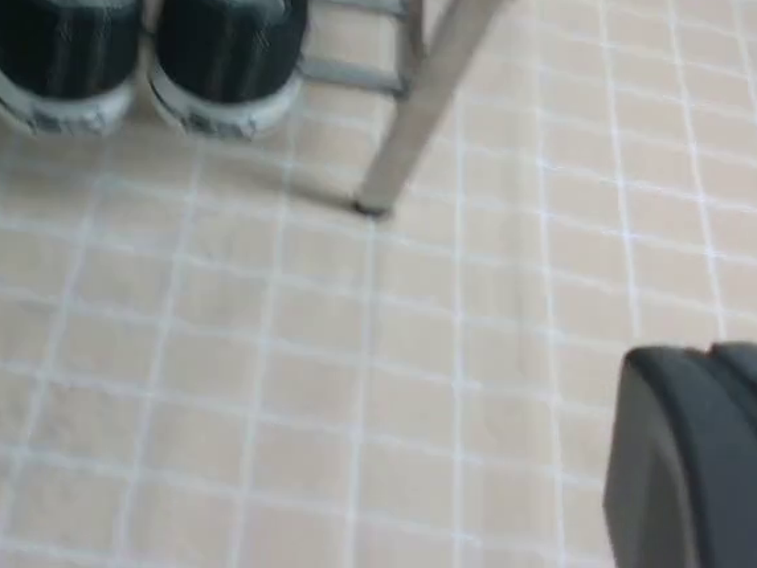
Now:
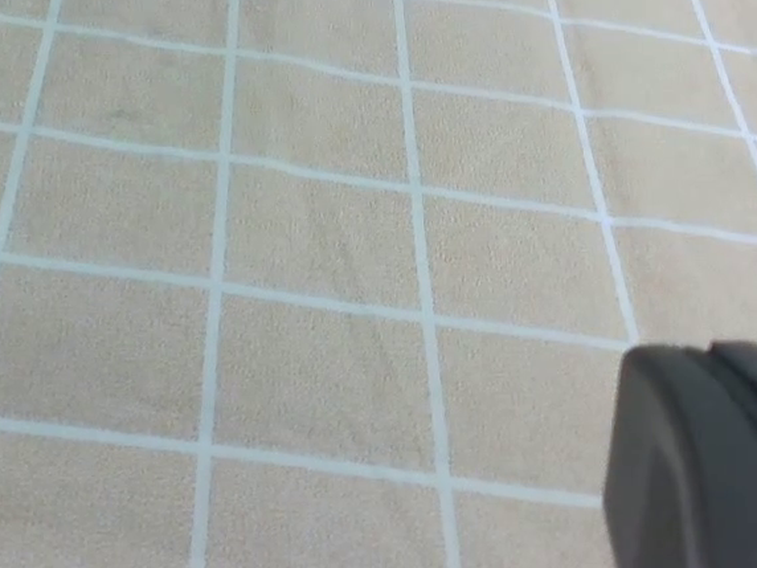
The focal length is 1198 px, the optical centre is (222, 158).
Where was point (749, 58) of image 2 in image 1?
[486, 561]
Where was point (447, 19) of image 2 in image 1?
[275, 526]
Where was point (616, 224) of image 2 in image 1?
out of view
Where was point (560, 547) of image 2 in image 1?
out of view
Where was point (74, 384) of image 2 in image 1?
out of view
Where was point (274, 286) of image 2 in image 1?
out of view
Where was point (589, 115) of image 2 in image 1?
out of view
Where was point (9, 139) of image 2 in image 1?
out of view
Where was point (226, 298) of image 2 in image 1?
out of view
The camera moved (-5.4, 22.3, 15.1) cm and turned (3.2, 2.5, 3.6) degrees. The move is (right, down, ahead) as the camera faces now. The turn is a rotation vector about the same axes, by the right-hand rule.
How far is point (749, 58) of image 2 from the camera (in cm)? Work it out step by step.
Match in image 1: (486, 561)
Lens distortion: small
Without the rotation = (486, 561) rotated by (-3.2, -2.5, -3.6) degrees = (464, 617)
Shift in y = 617 - 58 = 559 px
Pixels from centre = 617 - 158 = 459 px
Depth = (focal length * move down - pixels from centre * move ahead) / shift = (1198 * 22.3 - 459 * 15.1) / 559 = (26715.4 - 6930.9) / 559 = 19784.5 / 559 = 35.4 cm
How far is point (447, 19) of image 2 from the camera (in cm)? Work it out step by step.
Match in image 1: (275, 526)
Lens distortion: small
Without the rotation = (275, 526) rotated by (-3.2, -2.5, -3.6) degrees = (249, 597)
Shift in y = 597 - 19 = 578 px
Pixels from centre = 597 - 158 = 439 px
Depth = (focal length * move down - pixels from centre * move ahead) / shift = (1198 * 22.3 - 439 * 15.1) / 578 = (26715.4 - 6628.9) / 578 = 20086.5 / 578 = 34.8 cm
